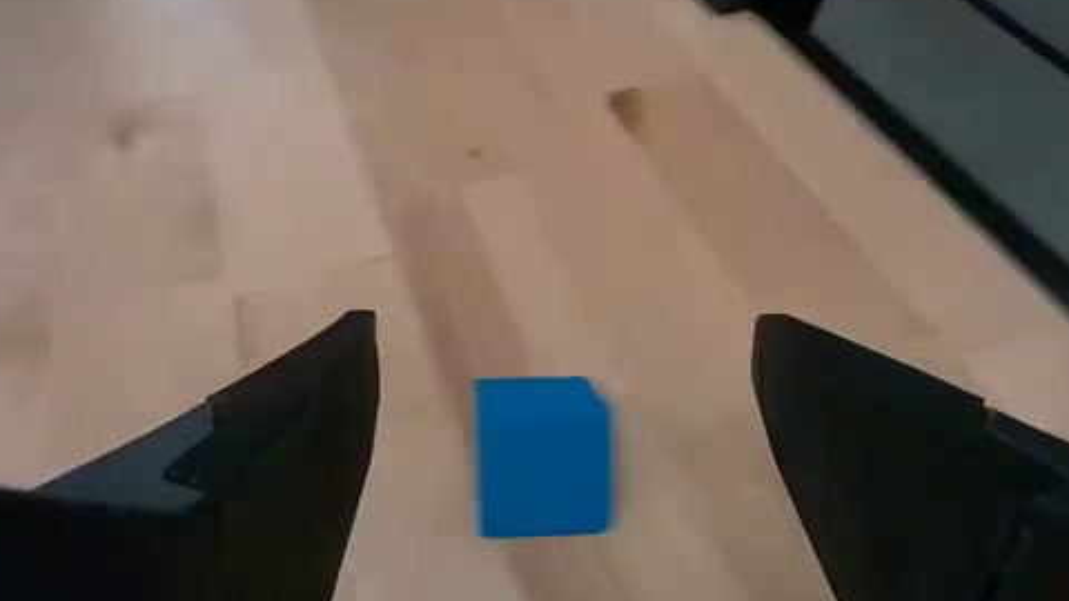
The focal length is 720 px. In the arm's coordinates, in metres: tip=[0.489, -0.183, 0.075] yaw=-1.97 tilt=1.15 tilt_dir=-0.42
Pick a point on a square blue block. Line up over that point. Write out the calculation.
Square blue block: at (540, 415)
Where the gripper would land: (532, 554)
Offset right in the image ≈ 0.001 m
Offset up in the image ≈ 0.025 m
Image right, in the arm's axes = (cos(yaw), sin(yaw)) = (cos(-1.97), sin(-1.97)) = (-0.389, -0.921)
Image up, in the arm's axes = (-sin(yaw), cos(yaw)) = (0.921, -0.389)
Move = offset right · image right + offset up · image up = 0.001 · (-0.389, -0.921) + 0.025 · (0.921, -0.389) = (0.023, -0.011) m
New position = tip + move = (0.489, -0.183) + (0.023, -0.011) = (0.512, -0.194) m
Distance to move = √(0.023² + (-0.011)²) = 0.025 m
Lined up to begin with (within 0.02 m)? 0.025 ≥ 0.02, so no
